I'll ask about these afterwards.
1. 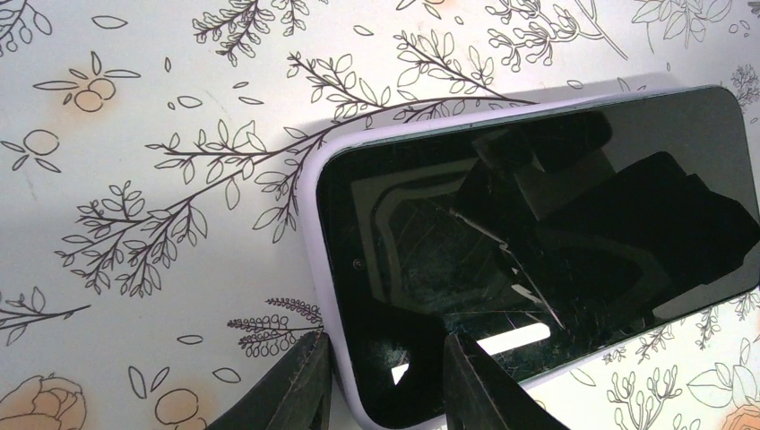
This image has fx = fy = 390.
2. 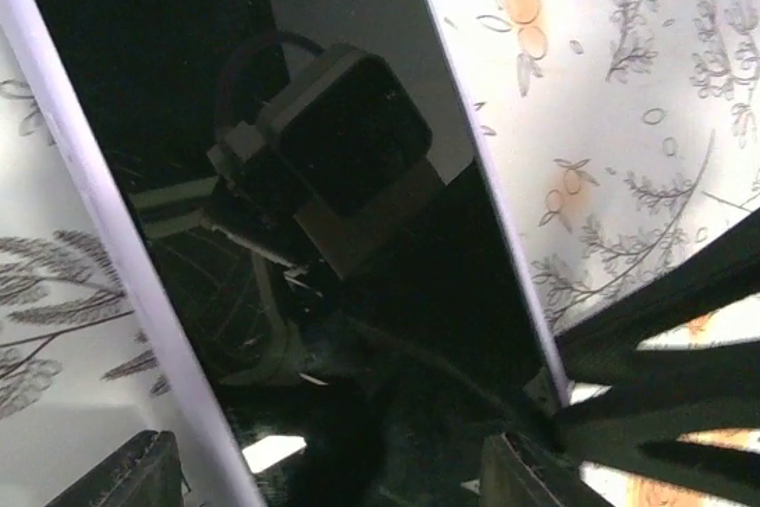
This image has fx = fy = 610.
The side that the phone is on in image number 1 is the right.
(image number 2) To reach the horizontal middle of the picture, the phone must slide right.
